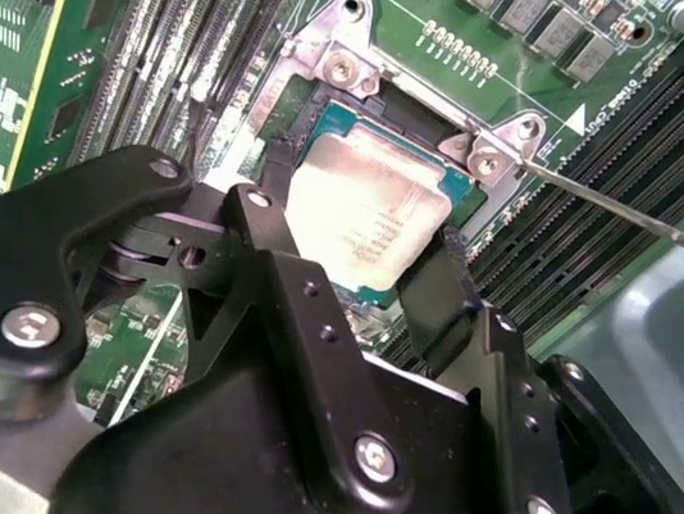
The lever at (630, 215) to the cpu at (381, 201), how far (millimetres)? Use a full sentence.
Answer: Measured point to point, the lever at (630, 215) and the cpu at (381, 201) are 58 millimeters apart.
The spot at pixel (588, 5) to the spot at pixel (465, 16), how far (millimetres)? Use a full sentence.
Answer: Measured point to point, the spot at pixel (588, 5) and the spot at pixel (465, 16) are 28 millimeters apart.
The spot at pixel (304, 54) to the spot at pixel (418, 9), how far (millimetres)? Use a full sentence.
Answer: Measured point to point, the spot at pixel (304, 54) and the spot at pixel (418, 9) are 30 millimeters apart.
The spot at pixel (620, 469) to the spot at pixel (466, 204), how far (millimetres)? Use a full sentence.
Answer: Measured point to point, the spot at pixel (620, 469) and the spot at pixel (466, 204) are 78 millimeters apart.
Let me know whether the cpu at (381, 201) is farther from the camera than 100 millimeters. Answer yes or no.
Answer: Yes
